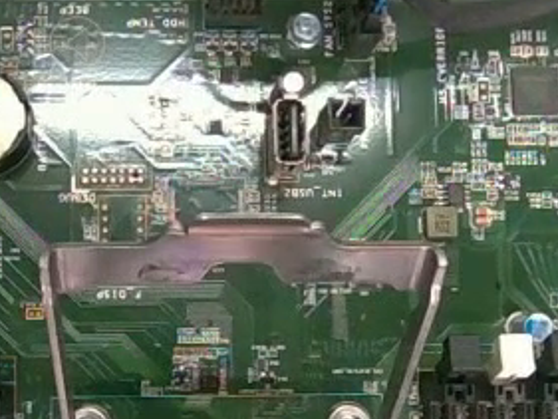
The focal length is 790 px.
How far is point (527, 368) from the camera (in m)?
0.153
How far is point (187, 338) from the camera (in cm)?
17.0
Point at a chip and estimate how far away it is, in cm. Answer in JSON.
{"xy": [537, 82], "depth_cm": 17.5}
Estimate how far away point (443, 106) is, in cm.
17.5
